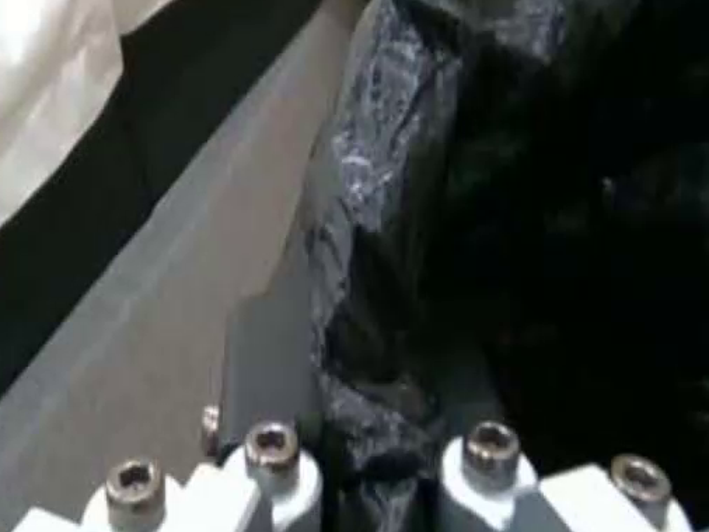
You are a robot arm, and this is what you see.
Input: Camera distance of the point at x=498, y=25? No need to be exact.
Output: ~11 centimetres
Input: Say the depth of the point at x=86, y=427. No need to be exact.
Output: ~49 centimetres
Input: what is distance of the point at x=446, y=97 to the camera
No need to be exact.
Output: ~11 centimetres
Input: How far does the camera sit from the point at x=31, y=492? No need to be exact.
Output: ~45 centimetres
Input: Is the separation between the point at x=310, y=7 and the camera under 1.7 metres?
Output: yep
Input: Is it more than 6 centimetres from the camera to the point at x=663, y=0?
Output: yep
